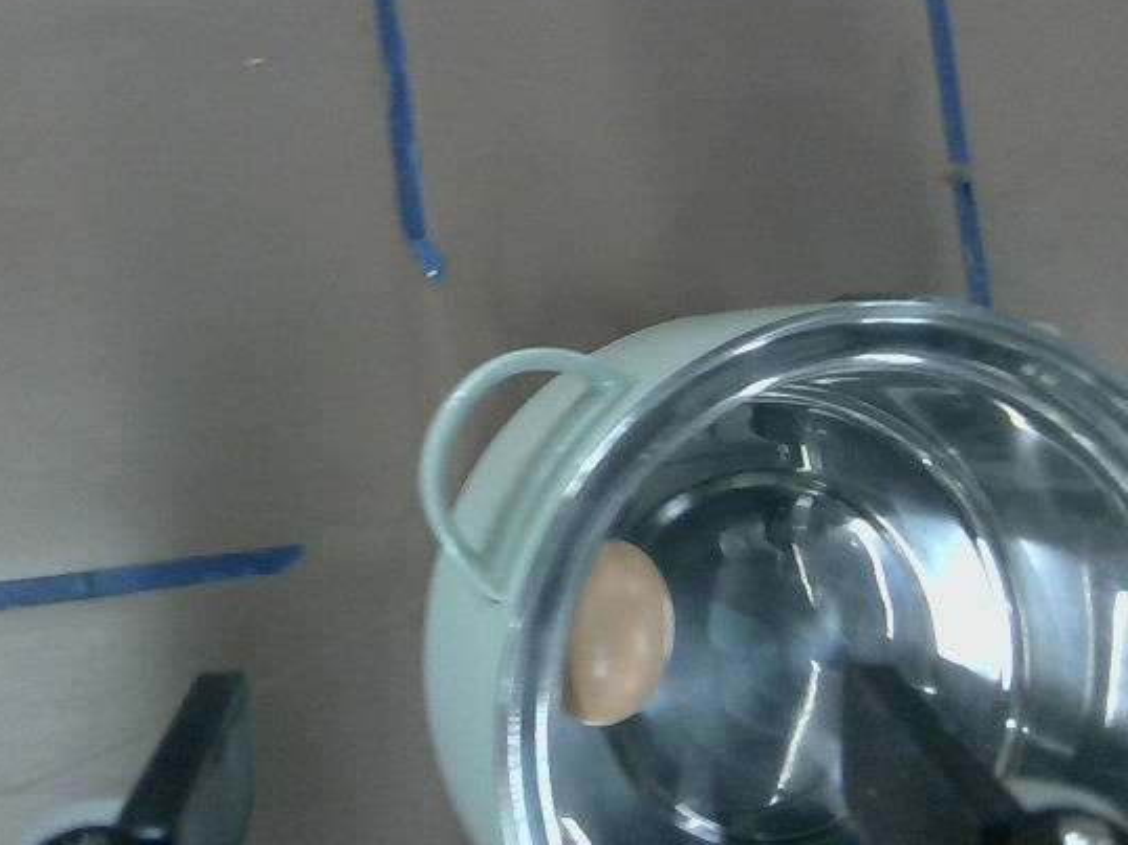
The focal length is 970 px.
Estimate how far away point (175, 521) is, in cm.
39.1
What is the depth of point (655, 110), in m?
0.432
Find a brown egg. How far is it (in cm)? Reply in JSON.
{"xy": [621, 625], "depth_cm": 32.8}
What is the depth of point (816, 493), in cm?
38.3
